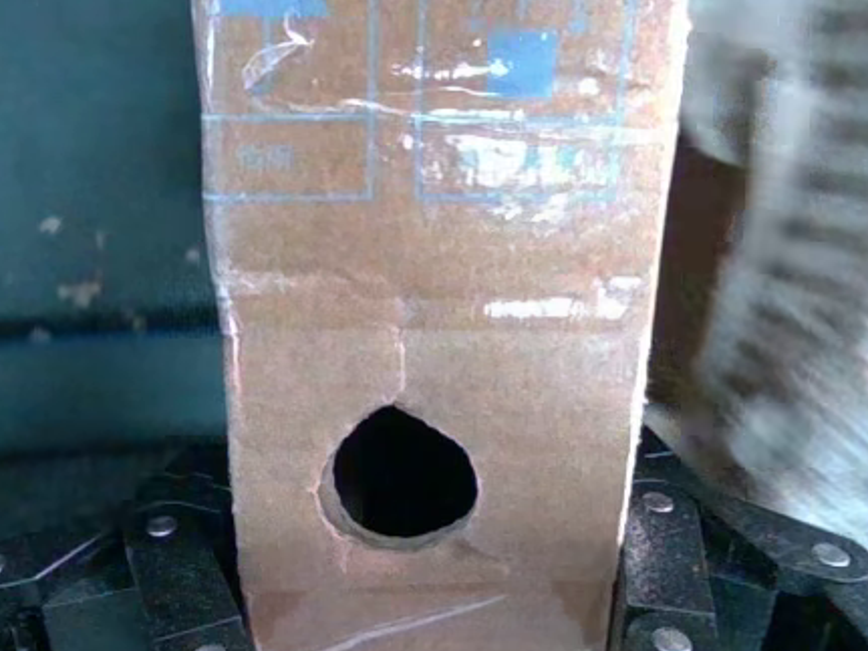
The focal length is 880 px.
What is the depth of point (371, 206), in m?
0.096
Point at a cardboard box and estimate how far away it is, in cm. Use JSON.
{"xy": [442, 29], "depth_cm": 9.0}
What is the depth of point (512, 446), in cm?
10.6
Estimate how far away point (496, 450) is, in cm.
10.6
